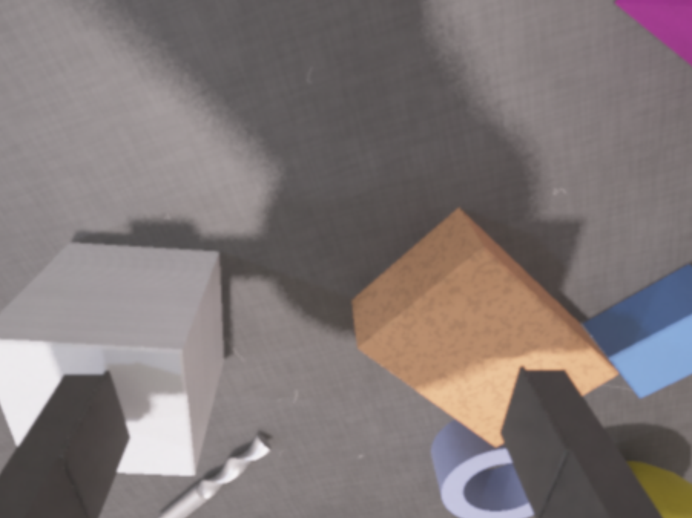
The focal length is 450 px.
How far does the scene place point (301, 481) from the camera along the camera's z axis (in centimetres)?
20.9

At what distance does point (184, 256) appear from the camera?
0.140 m

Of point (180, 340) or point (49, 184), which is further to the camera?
point (49, 184)

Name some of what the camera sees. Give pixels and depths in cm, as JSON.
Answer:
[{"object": "block", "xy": [125, 333], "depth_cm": 10.8}, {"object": "box", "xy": [470, 327], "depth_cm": 13.3}]

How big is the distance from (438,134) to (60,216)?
4.61 inches

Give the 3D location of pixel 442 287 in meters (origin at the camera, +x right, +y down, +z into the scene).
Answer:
(0.026, 0.008, 0.126)

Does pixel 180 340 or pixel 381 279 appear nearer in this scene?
pixel 180 340

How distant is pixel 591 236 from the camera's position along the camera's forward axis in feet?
0.494

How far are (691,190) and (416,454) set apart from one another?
14.2cm

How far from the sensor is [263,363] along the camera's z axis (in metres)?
0.171

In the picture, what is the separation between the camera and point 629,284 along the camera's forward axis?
0.161 meters

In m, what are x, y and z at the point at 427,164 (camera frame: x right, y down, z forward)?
(0.024, -0.028, 0.135)

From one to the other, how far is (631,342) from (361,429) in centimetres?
10.5

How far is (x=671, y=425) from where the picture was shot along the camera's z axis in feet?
0.656

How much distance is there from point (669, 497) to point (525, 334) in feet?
0.320

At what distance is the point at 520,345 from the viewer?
0.453 feet

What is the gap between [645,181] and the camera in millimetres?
142
